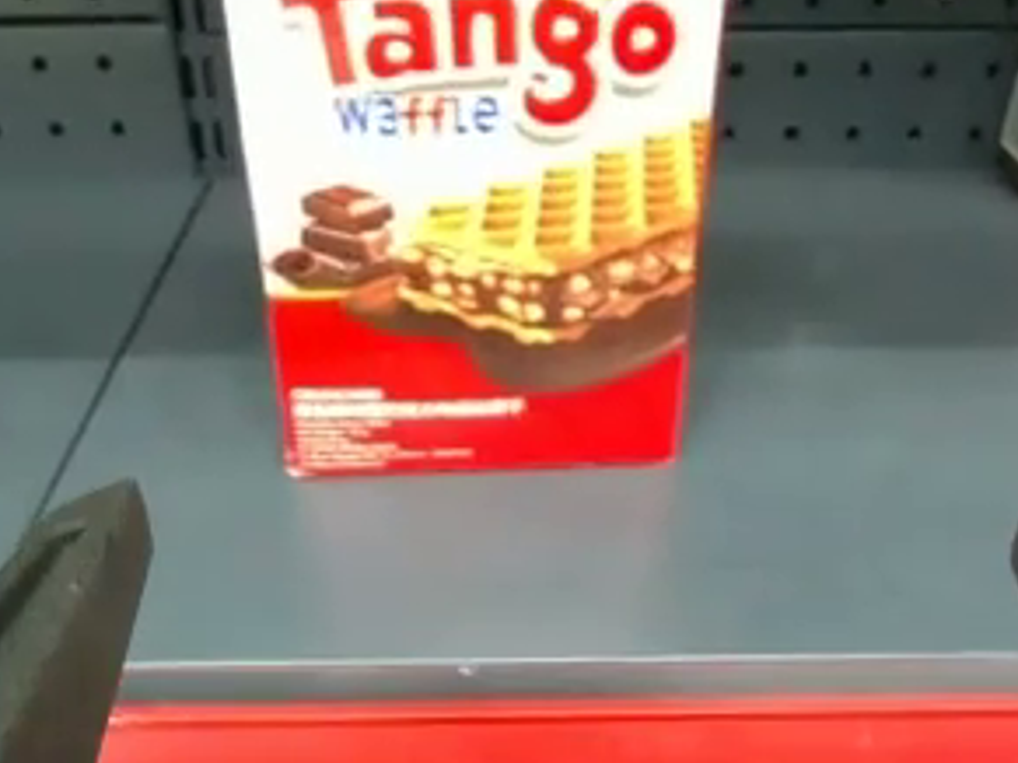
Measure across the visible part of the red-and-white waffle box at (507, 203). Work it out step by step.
Real size ≈ 9.3 cm
Edges: (253, 203), (704, 203)
Size in the image = 704 − 253 = 451 px
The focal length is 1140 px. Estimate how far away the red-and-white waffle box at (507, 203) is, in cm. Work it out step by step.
Distance = focal length × real size / size in the image = 1140 × 9.3 / 451 = 23.5 cm
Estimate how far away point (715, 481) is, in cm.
27.1
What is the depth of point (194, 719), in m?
0.219
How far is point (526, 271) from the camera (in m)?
0.244
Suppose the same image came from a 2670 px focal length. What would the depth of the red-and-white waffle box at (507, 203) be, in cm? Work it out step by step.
Distance = focal length × real size / size in the image = 2670 × 9.3 / 451 = 55.1 cm
